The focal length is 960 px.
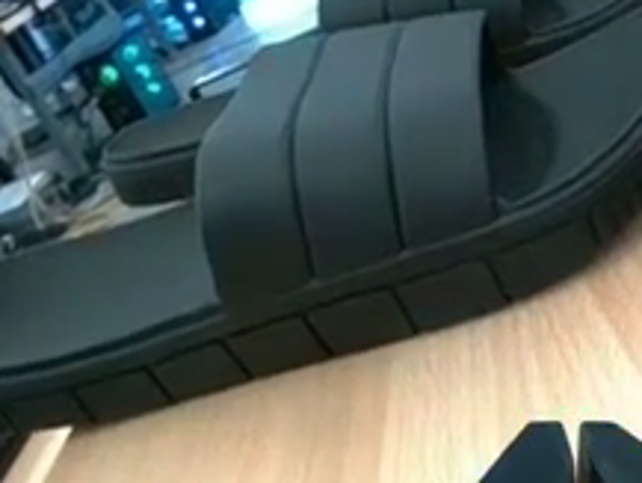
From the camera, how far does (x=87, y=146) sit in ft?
14.976

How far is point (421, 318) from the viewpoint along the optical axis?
242 millimetres

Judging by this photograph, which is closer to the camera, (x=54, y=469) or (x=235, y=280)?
(x=235, y=280)

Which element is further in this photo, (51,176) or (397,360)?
(51,176)

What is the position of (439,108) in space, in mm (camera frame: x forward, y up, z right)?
(239, 33, 30)

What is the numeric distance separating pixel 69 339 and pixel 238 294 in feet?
0.197

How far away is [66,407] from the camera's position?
284 mm

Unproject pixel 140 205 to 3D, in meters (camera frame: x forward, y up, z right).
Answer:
(0.421, 0.014, -0.074)

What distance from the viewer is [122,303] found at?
28.2 centimetres

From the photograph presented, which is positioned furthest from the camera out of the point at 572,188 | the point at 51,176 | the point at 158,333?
the point at 51,176

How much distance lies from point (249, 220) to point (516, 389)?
7.8 cm

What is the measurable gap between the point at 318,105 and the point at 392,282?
50 mm

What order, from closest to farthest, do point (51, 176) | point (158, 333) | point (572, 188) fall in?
1. point (572, 188)
2. point (158, 333)
3. point (51, 176)

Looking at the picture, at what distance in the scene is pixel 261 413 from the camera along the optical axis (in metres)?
0.254

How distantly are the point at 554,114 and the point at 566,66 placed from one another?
27 mm

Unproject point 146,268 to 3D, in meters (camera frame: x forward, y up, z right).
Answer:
(0.296, -0.008, -0.050)

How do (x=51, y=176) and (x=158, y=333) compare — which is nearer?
(x=158, y=333)

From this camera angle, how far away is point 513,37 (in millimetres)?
344

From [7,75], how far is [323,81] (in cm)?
433.6

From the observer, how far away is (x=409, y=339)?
0.247 metres

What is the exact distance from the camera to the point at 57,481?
279 millimetres

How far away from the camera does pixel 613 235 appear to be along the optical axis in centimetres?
23.2

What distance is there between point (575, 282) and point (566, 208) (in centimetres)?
2.0
